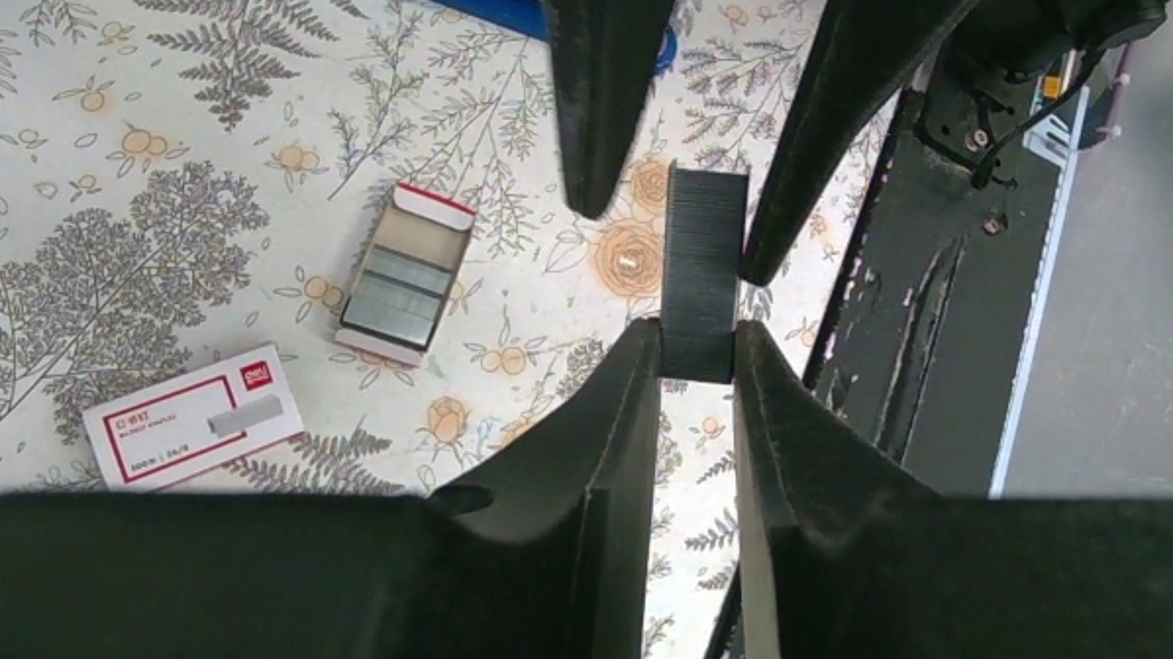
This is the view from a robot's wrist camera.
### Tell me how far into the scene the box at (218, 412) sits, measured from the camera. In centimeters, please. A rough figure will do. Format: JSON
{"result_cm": 33}

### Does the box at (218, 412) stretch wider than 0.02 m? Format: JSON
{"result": true}

